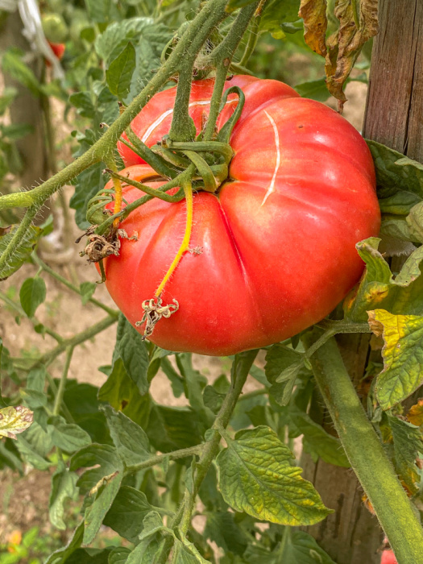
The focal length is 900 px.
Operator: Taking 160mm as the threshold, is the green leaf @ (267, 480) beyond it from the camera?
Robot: Yes.
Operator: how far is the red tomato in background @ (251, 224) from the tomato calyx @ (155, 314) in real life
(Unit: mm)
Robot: 50mm.
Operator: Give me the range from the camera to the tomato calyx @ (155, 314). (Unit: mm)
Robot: 333mm.
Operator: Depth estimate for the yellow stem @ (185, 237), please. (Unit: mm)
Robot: 334mm.
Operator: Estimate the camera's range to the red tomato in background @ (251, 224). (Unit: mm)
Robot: 338mm.
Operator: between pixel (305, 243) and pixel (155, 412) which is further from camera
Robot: Pixel (155, 412).
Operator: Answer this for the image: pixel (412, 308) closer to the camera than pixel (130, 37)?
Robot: Yes.
